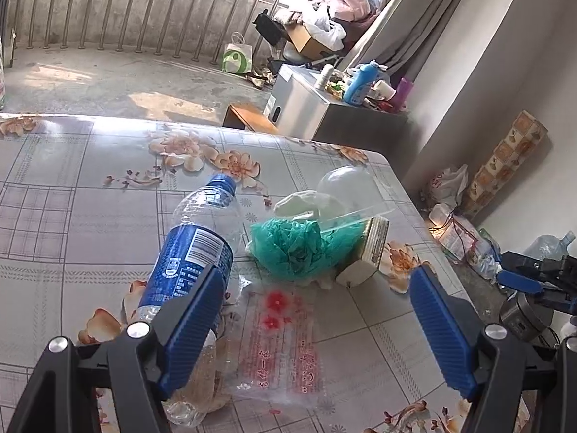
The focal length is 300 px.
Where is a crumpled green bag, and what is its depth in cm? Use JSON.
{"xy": [297, 245], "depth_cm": 27.7}
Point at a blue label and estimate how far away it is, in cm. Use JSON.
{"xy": [189, 262], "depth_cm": 20.1}
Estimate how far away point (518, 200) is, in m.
1.537
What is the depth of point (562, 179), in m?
1.296
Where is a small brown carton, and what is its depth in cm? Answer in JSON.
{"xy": [366, 252], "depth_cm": 30.9}
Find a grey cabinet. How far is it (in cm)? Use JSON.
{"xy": [313, 104], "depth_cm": 110.1}
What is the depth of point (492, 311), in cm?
118.6
